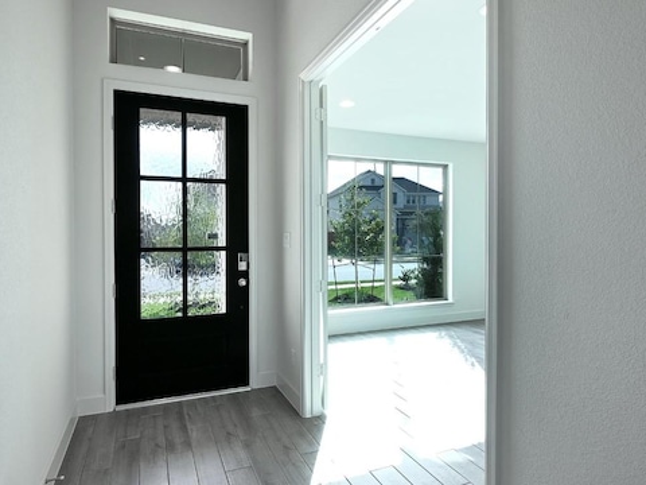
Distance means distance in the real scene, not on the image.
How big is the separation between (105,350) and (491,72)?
2.79m

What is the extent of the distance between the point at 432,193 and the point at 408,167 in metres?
0.58

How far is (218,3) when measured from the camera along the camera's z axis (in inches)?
115

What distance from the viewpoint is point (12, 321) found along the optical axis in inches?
56.9

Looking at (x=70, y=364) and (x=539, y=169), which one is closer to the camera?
(x=539, y=169)

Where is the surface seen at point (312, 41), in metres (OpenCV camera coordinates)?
(-0.07, -1.29, 2.50)

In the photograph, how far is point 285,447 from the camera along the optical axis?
2.26 metres

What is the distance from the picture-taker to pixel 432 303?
5896mm

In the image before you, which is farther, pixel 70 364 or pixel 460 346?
pixel 460 346

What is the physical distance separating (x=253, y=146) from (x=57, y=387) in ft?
6.75

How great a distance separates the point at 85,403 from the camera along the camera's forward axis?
8.50 feet

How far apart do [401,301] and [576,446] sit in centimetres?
478

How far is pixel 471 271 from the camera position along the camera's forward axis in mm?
6231

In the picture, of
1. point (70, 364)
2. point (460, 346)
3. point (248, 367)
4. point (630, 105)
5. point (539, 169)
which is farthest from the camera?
point (460, 346)

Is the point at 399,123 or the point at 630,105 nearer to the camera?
the point at 630,105

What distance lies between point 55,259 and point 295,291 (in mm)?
1507

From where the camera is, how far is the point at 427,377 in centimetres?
357

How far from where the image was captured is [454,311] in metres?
6.07

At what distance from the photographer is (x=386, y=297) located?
18.7 ft

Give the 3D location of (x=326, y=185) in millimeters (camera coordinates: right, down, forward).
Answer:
(20, -394, 2687)

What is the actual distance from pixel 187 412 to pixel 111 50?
2.66 m

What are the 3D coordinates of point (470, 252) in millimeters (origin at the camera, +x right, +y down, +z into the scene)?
(2272, 154, 6202)

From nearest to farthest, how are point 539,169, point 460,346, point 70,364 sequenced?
point 539,169 → point 70,364 → point 460,346
